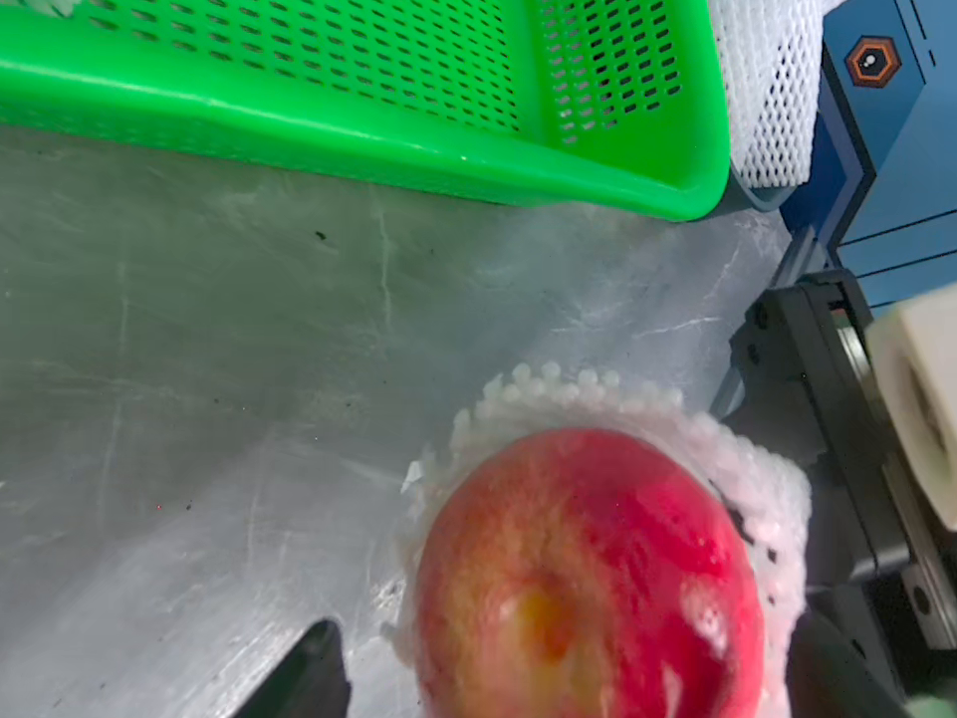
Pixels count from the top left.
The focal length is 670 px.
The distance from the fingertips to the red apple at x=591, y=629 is 0.5 centimetres.
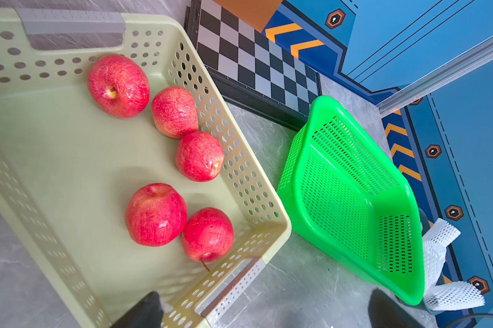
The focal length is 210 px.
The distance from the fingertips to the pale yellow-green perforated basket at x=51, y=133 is 28.1 centimetres.
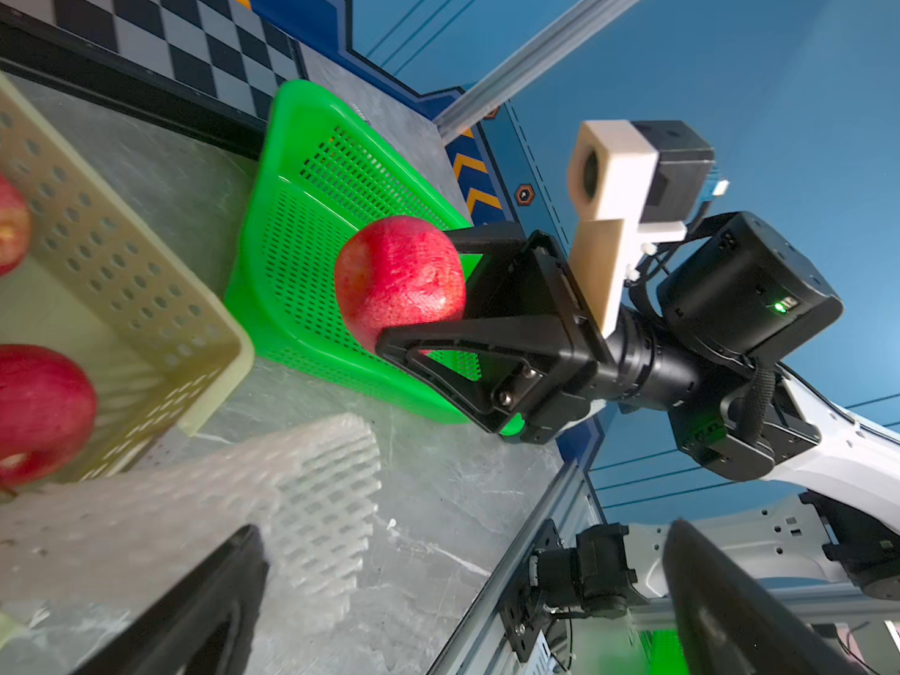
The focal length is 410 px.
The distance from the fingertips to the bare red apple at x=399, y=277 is 10.3 centimetres.
